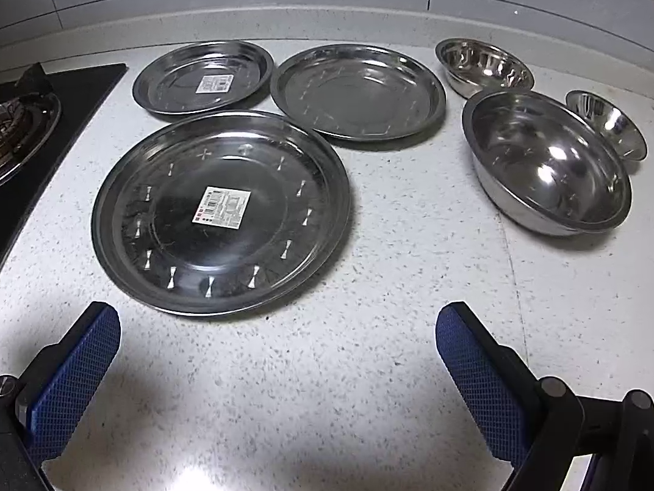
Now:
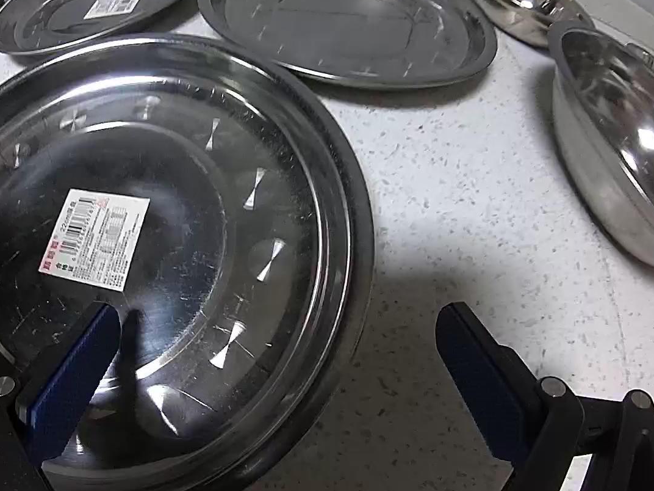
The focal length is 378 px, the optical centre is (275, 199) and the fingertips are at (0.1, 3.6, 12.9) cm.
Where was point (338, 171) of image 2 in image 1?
[340, 182]
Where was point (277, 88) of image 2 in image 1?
[313, 141]
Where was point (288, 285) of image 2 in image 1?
[314, 226]
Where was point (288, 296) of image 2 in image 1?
[315, 230]
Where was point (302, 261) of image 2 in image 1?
[320, 217]
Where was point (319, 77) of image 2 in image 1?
[335, 136]
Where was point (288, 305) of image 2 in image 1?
[313, 234]
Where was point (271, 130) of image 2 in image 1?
[310, 162]
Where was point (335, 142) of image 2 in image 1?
[340, 169]
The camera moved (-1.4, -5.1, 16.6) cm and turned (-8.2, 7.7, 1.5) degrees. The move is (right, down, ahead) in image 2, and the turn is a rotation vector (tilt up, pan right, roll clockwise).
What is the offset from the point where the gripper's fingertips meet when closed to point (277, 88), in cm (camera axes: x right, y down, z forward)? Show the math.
Same point in image 1: (313, 141)
Lens distortion: small
Without the rotation = (313, 141) rotated by (8.2, -7.7, -1.5) degrees = (260, 84)
Parallax in x = 260 - 277 = -17 px
Pixels from centre = 260 - 275 = -15 px
Depth = (focal length × move right - pixels from centre × move ahead) / parallax = (378 × (-1.4) - (-15) × 16.6) / (-17) = (-529.2 - (-249)) / (-17) = -280.2 / (-17) = 16.5 cm
Right of the camera ≈ 0.1 cm
Down from the camera ≈ -5.0 cm
From the fingertips = (right, down, depth) - fingertips = (0.1, -5.0, 16.5) - (0.1, 3.6, 12.9) = (0.0, -8.6, 3.6) cm
Would closing now pinch that exact spot? no
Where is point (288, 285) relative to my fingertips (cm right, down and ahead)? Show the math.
Same point in image 1: (314, 226)
Lens distortion: small
Without the rotation = (314, 226) rotated by (8.2, -7.7, -1.5) degrees = (263, 171)
Parallax in y = 171 - 285 = -114 px
Pixels from centre = 171 - 199 = -28 px
Depth = (focal length × move down - pixels from centre × move ahead) / parallax = (378 × (-5.1) - (-28) × 16.6) / (-114) = (-1927.8 - (-464.8)) / (-114) = -1463 / (-114) = 12.8 cm
Right of the camera = (x - centre x) × depth / focal length = (288 - 275) × 12.8 / 378 = 0.4 cm
Down from the camera = (y - centre y) × depth / focal length = (285 - 199) × 12.8 / 378 = 2.9 cm
From the fingertips = (right, down, depth) - fingertips = (0.4, 2.9, 12.8) - (0.1, 3.6, 12.9) = (0.3, -0.7, -0.1) cm
Would closing now pinch that exact spot? yes
